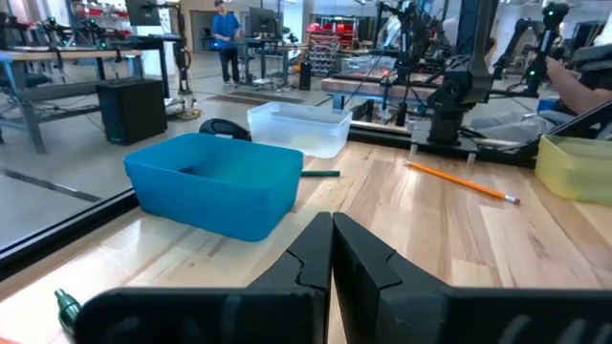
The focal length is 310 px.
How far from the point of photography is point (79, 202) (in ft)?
6.705

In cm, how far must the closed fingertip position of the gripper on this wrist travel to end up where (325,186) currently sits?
35.5

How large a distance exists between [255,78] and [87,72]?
8.490 feet

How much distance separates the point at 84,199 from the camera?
2.069 m

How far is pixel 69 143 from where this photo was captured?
3.001 metres

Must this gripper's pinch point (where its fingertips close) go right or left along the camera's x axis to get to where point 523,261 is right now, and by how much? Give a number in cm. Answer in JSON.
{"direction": "right", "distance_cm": 21.6}

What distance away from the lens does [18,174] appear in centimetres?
236.4

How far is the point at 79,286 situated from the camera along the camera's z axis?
0.261m

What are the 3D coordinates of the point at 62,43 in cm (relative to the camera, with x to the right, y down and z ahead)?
(-256.7, -137.4, 320.4)

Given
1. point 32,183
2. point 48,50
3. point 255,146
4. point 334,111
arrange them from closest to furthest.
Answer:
1. point 255,146
2. point 334,111
3. point 32,183
4. point 48,50

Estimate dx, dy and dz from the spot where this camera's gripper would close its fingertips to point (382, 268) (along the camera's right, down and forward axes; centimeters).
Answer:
(0.6, 0.1, -4.4)

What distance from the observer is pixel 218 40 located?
15.798 feet

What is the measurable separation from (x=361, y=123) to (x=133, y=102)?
293.7 cm

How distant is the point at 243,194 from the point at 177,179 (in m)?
0.077

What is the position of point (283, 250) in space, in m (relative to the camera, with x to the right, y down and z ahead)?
(-0.025, 0.078, 0.320)

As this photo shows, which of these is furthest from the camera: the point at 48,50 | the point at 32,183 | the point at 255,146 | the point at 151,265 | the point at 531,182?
the point at 48,50

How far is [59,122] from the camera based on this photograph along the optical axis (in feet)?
11.573

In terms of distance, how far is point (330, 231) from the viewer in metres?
0.086

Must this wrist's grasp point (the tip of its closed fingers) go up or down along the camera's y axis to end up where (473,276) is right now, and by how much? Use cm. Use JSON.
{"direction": "down", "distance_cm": 7.9}

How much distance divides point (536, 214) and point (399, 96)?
1257mm

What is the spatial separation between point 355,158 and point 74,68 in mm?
4228

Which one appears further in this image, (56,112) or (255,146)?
(56,112)

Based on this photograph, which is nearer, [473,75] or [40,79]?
[473,75]

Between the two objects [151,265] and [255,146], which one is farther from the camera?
[255,146]

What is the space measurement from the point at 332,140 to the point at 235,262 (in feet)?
1.039

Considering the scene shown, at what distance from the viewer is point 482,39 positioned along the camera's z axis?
53.6 cm

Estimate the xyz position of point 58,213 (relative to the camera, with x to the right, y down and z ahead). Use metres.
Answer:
(-1.548, 0.241, 1.903)
